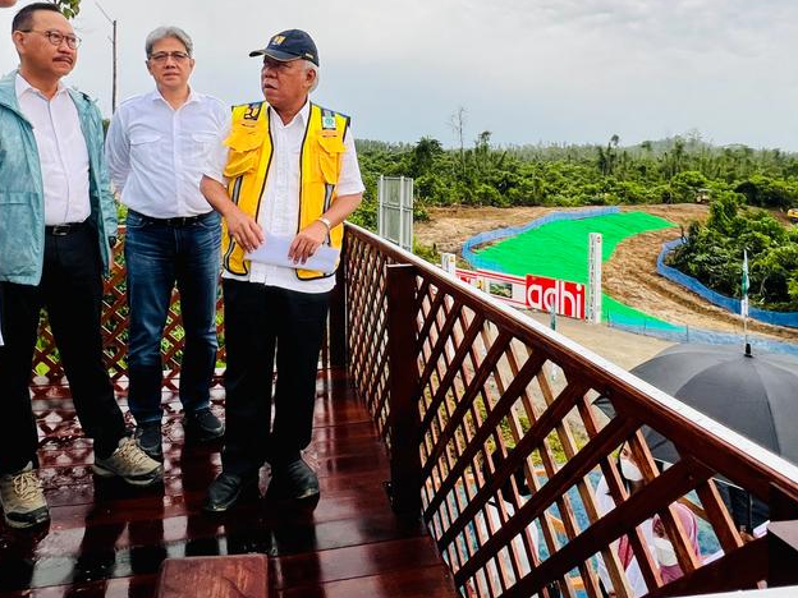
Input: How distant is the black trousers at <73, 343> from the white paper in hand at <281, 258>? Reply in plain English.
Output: ~0.8 meters
